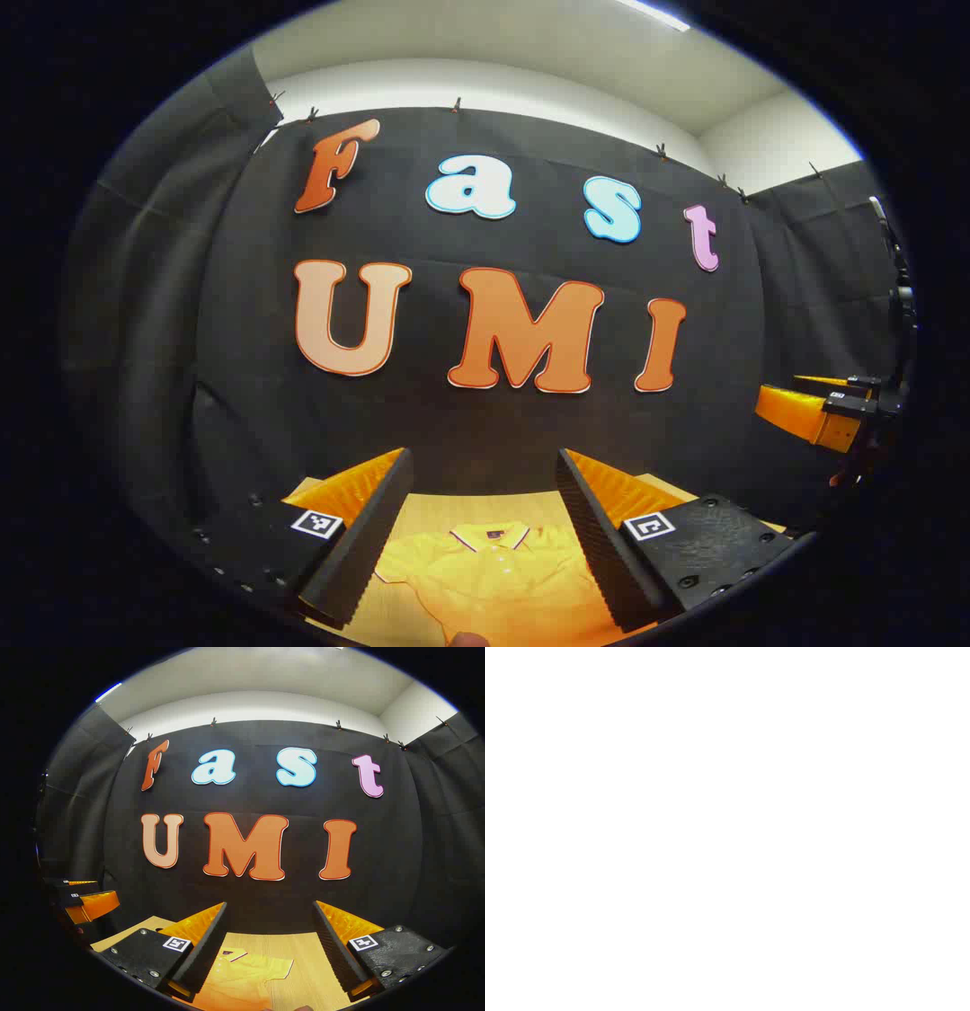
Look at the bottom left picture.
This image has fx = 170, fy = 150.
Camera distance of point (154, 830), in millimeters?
758 mm.

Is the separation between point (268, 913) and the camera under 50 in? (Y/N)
Y.

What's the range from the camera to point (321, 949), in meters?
0.442 m.

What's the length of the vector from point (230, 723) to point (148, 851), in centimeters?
92.9 cm.

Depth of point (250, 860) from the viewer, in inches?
26.3 in.

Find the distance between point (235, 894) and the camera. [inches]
26.6 in.

